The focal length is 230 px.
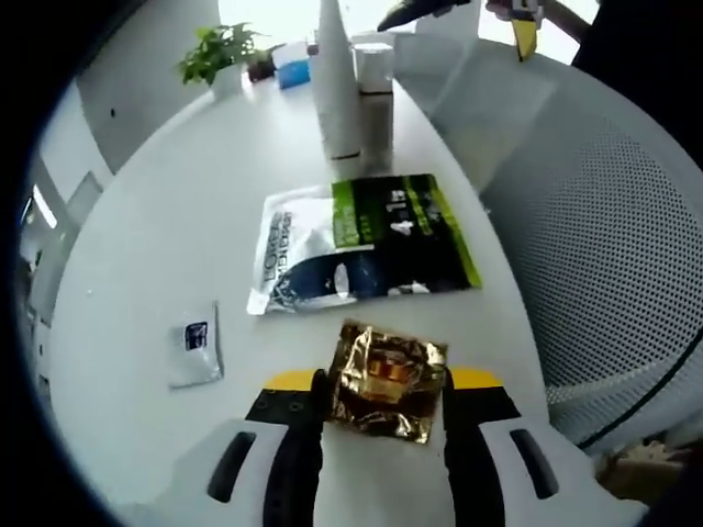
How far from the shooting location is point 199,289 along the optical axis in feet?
0.494

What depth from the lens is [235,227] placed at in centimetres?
18.1

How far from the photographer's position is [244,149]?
0.260 meters

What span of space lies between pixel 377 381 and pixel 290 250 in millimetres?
107

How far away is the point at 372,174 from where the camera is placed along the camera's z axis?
7.92 inches

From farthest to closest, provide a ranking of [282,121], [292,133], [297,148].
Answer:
1. [282,121]
2. [292,133]
3. [297,148]

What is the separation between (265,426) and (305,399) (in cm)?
2.2

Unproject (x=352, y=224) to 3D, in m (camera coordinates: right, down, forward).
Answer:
(-0.017, -0.034, 0.171)

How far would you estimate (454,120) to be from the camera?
10.34 inches

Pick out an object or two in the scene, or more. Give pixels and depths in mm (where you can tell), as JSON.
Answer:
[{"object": "crinkled gold foil sachet", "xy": [385, 381], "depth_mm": 118}, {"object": "white round table", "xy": [165, 220]}, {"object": "green-and-black flat pouch", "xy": [363, 242], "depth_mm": 163}]

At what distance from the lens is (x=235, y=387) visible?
11.5 centimetres

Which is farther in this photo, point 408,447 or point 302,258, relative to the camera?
point 302,258

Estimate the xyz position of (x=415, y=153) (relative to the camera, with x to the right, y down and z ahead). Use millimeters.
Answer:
(45, -127, 228)

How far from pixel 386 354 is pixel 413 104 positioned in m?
0.377

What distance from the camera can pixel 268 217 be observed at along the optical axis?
18.3cm

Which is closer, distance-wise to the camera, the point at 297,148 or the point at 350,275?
the point at 350,275

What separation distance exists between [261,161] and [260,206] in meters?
0.089

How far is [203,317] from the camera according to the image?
13.8 cm
